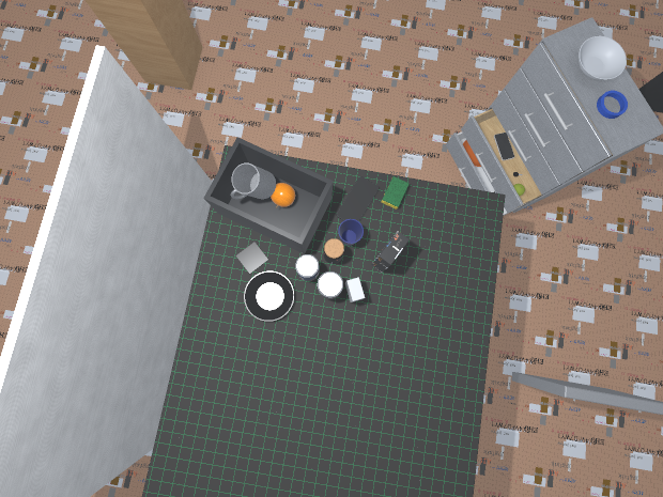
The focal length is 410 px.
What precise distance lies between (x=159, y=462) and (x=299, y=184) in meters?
0.903

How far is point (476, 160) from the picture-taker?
2.270 metres

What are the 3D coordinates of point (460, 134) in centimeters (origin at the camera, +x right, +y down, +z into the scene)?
(68.1, -60.5, 217.6)

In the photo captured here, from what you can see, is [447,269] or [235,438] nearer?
[235,438]

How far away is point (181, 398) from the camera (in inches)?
47.50

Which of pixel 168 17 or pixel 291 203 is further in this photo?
pixel 168 17

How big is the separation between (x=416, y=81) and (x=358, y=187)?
1.347m

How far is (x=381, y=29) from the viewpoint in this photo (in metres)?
2.411

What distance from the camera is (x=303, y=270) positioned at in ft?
3.792

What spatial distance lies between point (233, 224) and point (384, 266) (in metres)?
0.490

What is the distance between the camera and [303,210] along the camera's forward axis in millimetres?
1309

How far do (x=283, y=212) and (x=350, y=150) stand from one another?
3.585ft

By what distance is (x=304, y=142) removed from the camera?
2.280 metres

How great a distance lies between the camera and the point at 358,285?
117.8 cm

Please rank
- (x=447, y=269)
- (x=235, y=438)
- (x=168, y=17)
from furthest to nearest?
1. (x=168, y=17)
2. (x=447, y=269)
3. (x=235, y=438)

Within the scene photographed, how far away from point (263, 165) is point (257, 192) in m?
0.134

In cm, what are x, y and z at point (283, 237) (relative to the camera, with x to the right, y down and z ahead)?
(-13.3, -3.0, 115.4)

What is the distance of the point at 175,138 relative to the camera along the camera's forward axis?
1.372 meters

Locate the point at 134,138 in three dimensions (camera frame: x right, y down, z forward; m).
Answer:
(-0.531, -0.297, 1.113)

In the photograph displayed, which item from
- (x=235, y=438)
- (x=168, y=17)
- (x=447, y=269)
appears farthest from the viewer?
(x=168, y=17)

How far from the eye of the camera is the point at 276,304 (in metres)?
1.255

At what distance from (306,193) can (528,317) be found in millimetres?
1480

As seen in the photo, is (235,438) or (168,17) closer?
(235,438)
